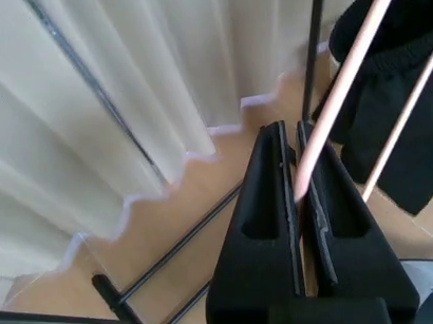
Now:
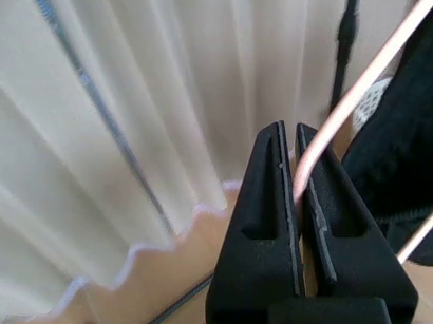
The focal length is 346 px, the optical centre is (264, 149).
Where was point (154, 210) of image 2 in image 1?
[144, 161]
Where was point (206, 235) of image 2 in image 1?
[197, 181]
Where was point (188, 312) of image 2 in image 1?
[190, 254]
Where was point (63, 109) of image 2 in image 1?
[35, 65]
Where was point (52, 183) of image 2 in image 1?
[37, 143]
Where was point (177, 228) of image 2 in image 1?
[169, 177]
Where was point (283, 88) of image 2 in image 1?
[259, 25]
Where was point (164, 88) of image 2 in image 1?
[137, 34]
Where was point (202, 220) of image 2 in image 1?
[192, 166]
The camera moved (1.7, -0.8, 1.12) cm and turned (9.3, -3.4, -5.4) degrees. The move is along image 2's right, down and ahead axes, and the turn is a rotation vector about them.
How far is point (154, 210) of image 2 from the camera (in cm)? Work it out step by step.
Same point in image 1: (144, 161)
Lens distortion: small
With the camera's turn undone = (144, 161) rotated by (-9.3, 3.4, 5.4) degrees = (162, 207)
Shift in x = 162 - 154 = 8 px, too small to triangulate
Depth by eye ~ 103.0 cm
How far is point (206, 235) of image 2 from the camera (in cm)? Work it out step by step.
Same point in image 1: (197, 181)
Lens distortion: small
With the camera's turn undone = (197, 181) rotated by (-9.3, 3.4, 5.4) degrees = (211, 233)
Shift in x = 211 - 206 = 5 px, too small to triangulate
Depth by eye ~ 121.8 cm
